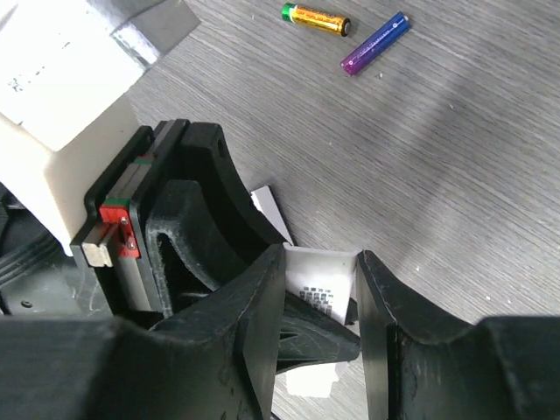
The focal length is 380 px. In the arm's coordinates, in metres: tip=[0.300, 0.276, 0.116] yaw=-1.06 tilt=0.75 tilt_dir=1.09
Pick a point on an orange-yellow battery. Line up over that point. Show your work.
Orange-yellow battery: at (335, 24)
Where the gripper would land: (320, 254)
Error right in the image ~ -0.036 m (measured in the arm's xy plane; from this camera angle, the point appears right of the landing spot)
Error up in the image ~ 0.102 m
Image right, in the arm's axes = (cos(yaw), sin(yaw)) = (cos(-1.06), sin(-1.06)) = (0.489, -0.872)
Image up, in the arm's axes = (-sin(yaw), cos(yaw)) = (0.872, 0.489)
Move = error right * image right + error up * image up = -0.036 * (0.489, -0.872) + 0.102 * (0.872, 0.489) = (0.071, 0.081) m
Goal = tip + move = (0.300, 0.276) + (0.071, 0.081) = (0.371, 0.357) m
Length of the move = sqrt(0.071**2 + 0.081**2) = 0.108 m
Lined up already (within 0.02 m)? 0.108 >= 0.02, so no
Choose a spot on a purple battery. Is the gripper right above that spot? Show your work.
Purple battery: at (381, 39)
Where the gripper would land: (320, 254)
Error right in the image ~ -0.010 m (measured in the arm's xy plane; from this camera angle, the point appears right of the landing spot)
Error up in the image ~ 0.091 m
Image right, in the arm's axes = (cos(yaw), sin(yaw)) = (cos(-1.06), sin(-1.06)) = (0.489, -0.872)
Image up, in the arm's axes = (-sin(yaw), cos(yaw)) = (0.872, 0.489)
Move = error right * image right + error up * image up = -0.010 * (0.489, -0.872) + 0.091 * (0.872, 0.489) = (0.074, 0.053) m
Goal = tip + move = (0.300, 0.276) + (0.074, 0.053) = (0.374, 0.329) m
Length of the move = sqrt(0.074**2 + 0.053**2) = 0.091 m
Lined up (within 0.02 m)? 0.091 >= 0.02, so no
